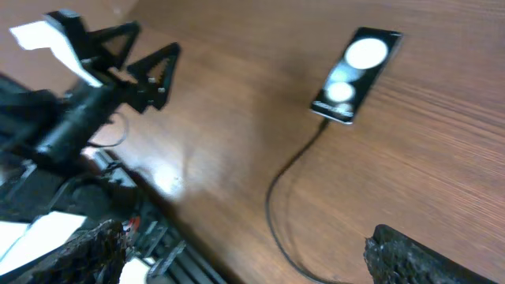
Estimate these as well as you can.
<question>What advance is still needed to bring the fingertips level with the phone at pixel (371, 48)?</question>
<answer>About 353 millimeters</answer>
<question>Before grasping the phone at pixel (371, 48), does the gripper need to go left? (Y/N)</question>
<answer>N</answer>
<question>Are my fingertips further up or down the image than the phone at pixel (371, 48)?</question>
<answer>Down</answer>
